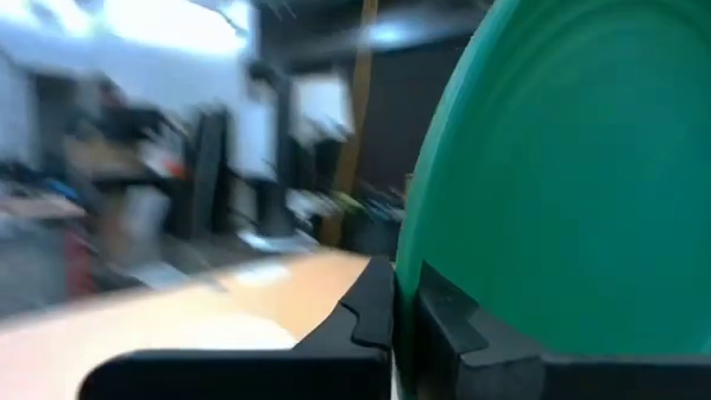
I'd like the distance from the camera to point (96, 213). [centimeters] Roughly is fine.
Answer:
321 cm
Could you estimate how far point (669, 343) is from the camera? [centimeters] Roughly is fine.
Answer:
15 cm
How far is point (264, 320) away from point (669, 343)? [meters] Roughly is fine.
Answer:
1.04 m
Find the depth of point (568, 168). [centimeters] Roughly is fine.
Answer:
12 cm
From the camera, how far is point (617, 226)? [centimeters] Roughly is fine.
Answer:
13 cm
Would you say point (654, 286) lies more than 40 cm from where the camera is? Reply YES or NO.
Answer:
NO
